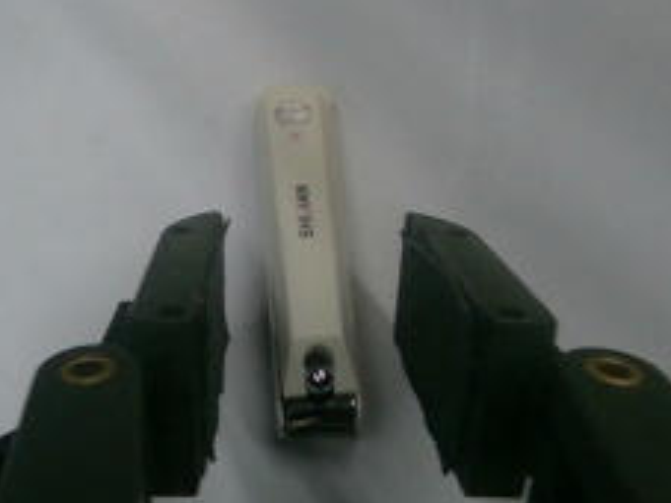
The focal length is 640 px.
How far does the camera sit from the point at (x=368, y=318)?
4.5 inches

Find a nail clipper and give the pixel.
(x=308, y=264)

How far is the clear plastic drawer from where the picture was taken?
Not in frame

